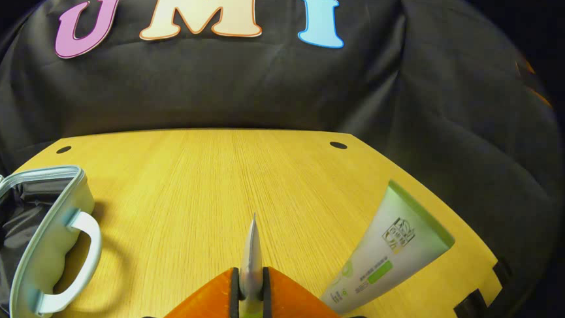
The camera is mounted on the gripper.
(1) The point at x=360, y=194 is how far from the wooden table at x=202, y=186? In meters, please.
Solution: roughly 0.280 meters
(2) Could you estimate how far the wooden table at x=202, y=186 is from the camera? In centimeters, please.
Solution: roughly 32.1 centimeters
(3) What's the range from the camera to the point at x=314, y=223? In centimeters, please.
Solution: roughly 27.2 centimeters
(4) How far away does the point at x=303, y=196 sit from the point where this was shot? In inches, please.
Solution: roughly 13.1 inches
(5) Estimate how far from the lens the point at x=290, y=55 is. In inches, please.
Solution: roughly 22.0 inches
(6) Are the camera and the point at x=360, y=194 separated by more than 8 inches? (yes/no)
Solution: yes
